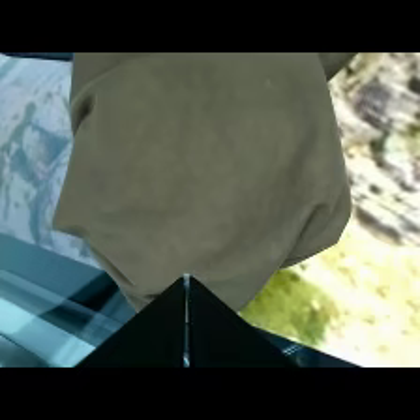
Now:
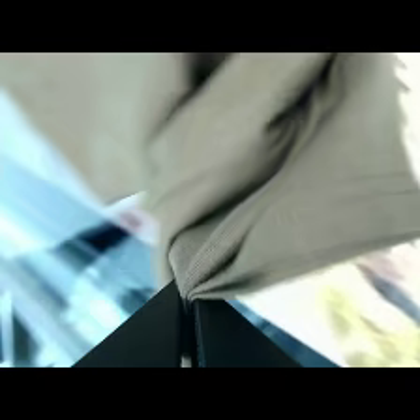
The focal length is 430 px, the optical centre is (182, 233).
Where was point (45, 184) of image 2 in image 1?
[21, 244]
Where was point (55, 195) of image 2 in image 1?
[32, 254]
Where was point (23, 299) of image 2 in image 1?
out of view
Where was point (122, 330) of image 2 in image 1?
on the gripper
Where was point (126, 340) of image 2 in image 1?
on the gripper
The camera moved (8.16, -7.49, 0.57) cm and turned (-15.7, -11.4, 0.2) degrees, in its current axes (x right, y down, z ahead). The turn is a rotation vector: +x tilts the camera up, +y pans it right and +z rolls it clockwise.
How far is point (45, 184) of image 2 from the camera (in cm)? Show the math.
Match in image 1: (21, 244)
Lens distortion: small
Without the rotation = (21, 244) rotated by (15.7, 11.4, -0.2) degrees = (110, 127)
Parallax in x = 110 - 45 = 65 px
Pixels from centre = 110 - 182 = -72 px
Depth = (focal length * move right - pixels from centre * move ahead) / parallax = (430 * 8.16 - (-72) * 0.57) / 65 = (3508.8 - (-41.04)) / 65 = 3549.84 / 65 = 54.6 cm
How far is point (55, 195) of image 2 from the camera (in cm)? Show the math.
Match in image 1: (32, 254)
Lens distortion: small
Without the rotation = (32, 254) rotated by (15.7, 11.4, -0.2) degrees = (121, 136)
Parallax in x = 121 - 55 = 66 px
Pixels from centre = 121 - 182 = -61 px
Depth = (focal length * move right - pixels from centre * move ahead) / parallax = (430 * 8.16 - (-61) * 0.57) / 66 = (3508.8 - (-34.77)) / 66 = 3543.57 / 66 = 53.7 cm
